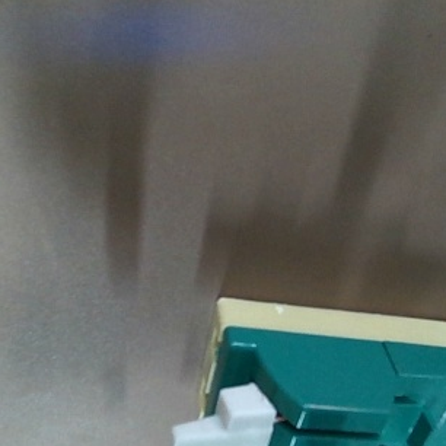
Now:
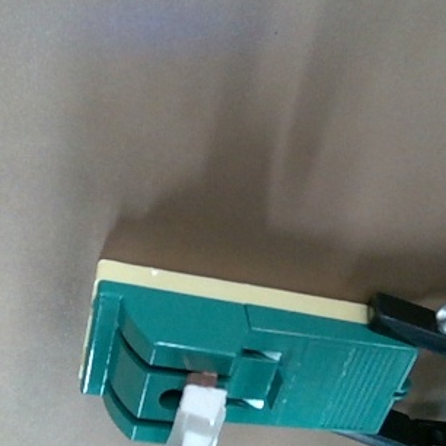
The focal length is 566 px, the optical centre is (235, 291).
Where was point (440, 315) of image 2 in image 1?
out of view
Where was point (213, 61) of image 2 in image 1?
[355, 74]
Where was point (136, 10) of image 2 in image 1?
[269, 22]
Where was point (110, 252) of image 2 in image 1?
[228, 289]
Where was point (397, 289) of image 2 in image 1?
out of view
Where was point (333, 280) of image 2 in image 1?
out of view
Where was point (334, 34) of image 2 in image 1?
out of view
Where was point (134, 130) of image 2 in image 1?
[261, 158]
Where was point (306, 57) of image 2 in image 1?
out of view
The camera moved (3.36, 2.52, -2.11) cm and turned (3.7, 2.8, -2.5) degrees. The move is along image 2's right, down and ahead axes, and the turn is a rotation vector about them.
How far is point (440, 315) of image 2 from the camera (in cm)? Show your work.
Same point in image 1: out of view, so can't triangulate
Estimated depth ~ 21.5 cm
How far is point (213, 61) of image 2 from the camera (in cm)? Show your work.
Same point in image 1: (355, 74)
Lens distortion: small
With the camera's turn undone = (355, 74) rotated by (-3.7, -2.8, 2.5) degrees = (332, 121)
Parallax in x = 332 - 213 = 119 px
Pixels from centre = 332 - 235 = 97 px
Depth = (focal length * move right - pixels from centre * move ahead) / parallax = (566 * 3.36 - 97 * (-2.11)) / 119 = (1901.76 - (-204.67)) / 119 = 2106.43 / 119 = 17.7 cm
